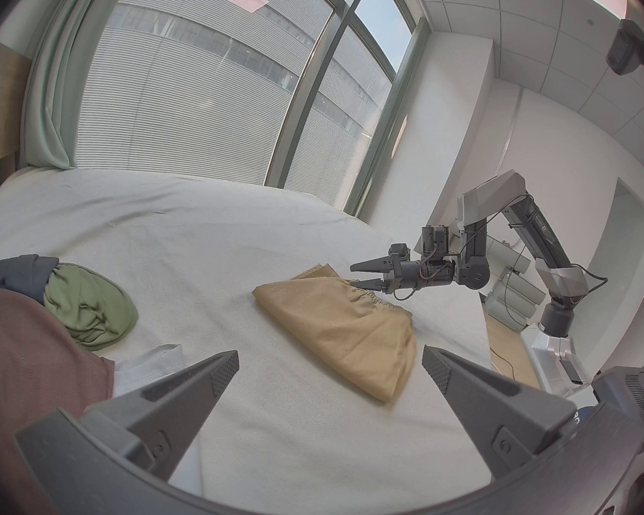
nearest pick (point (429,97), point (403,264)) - Point (403,264).
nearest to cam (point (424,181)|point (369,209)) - Point (424,181).
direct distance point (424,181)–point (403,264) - 1.9 metres.
